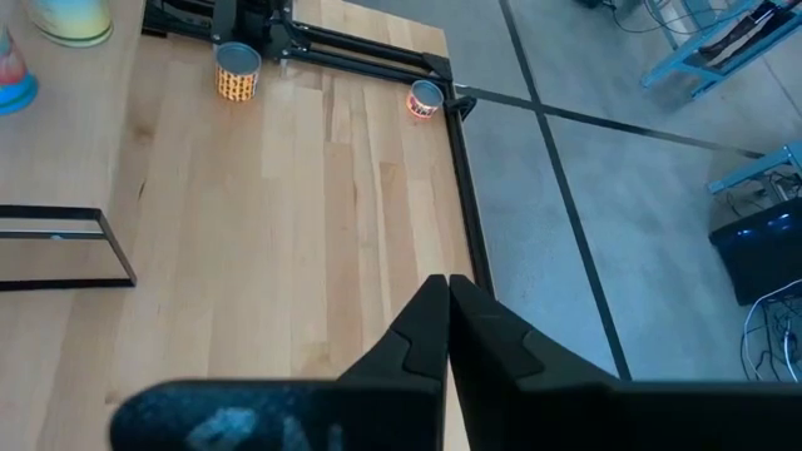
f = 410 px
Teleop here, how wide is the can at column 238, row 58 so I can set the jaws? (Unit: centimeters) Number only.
6.1
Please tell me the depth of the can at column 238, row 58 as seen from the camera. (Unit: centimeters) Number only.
60.3
